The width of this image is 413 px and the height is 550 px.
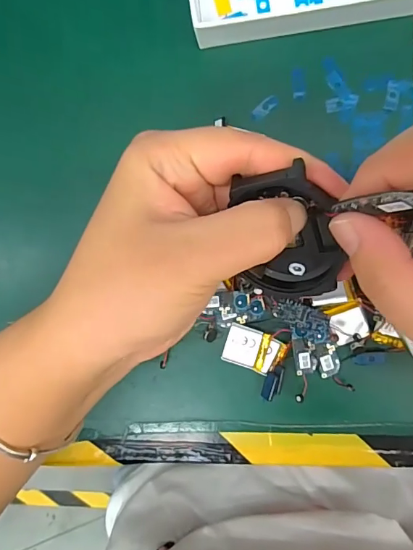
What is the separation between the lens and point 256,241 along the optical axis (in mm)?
139

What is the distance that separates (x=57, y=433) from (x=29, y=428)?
2.3 centimetres

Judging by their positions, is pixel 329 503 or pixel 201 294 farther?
pixel 329 503

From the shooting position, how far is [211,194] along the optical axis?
0.560 ft

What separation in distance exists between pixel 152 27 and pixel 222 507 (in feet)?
1.073

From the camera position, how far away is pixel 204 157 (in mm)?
156

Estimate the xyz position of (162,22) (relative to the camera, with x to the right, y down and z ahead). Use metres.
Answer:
(-0.024, -0.140, 0.239)

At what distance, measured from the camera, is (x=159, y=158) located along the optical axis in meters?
0.156

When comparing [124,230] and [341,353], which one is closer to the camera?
[124,230]

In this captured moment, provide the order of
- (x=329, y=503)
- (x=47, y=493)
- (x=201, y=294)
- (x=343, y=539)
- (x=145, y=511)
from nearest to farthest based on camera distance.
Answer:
(x=201, y=294) → (x=343, y=539) → (x=329, y=503) → (x=145, y=511) → (x=47, y=493)

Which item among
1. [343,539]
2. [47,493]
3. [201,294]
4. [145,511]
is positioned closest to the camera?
[201,294]

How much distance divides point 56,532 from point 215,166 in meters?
1.180

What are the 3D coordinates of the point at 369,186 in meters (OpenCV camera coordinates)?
(0.050, -0.027, 0.134)

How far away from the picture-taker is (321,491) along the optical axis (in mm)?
318

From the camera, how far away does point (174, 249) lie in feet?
0.465

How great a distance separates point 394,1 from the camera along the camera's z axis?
0.739 feet

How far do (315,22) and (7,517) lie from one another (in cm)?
124.3

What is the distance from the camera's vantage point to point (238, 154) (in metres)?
0.156

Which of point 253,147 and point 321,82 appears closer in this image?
point 253,147

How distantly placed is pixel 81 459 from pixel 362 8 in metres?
0.294

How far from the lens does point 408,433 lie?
9.27 inches

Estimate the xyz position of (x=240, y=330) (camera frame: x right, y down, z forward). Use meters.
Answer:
(0.019, 0.030, 0.234)

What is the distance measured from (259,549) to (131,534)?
0.144 meters
